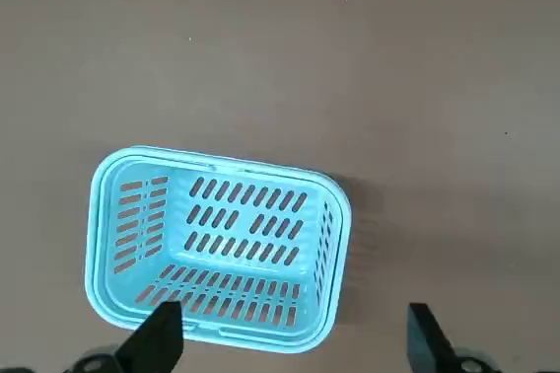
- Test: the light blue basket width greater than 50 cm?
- No.
